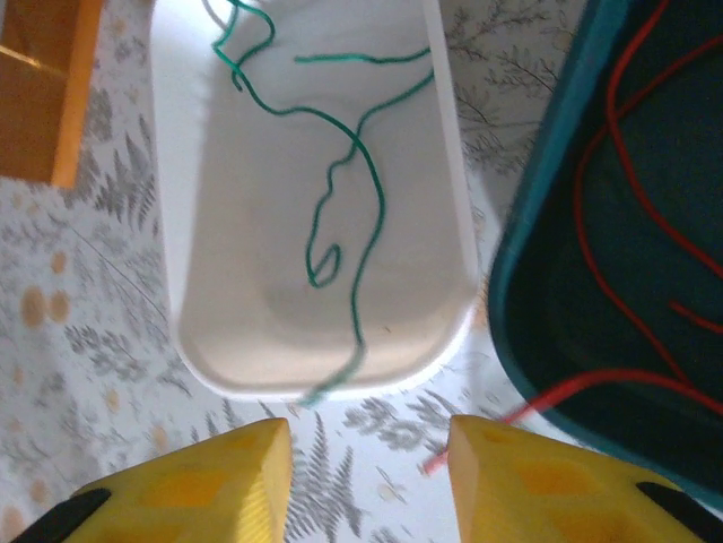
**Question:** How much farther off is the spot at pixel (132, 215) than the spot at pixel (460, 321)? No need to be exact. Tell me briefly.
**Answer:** Looks like 181 millimetres.

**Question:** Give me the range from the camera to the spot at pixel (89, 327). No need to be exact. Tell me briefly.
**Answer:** I'd say 360 millimetres.

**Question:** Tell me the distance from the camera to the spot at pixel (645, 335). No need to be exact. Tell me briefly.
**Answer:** 187 millimetres from the camera.

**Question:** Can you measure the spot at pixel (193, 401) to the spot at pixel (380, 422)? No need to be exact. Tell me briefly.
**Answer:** ~142 millimetres

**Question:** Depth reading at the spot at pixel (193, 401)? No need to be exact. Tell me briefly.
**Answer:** Around 306 millimetres.

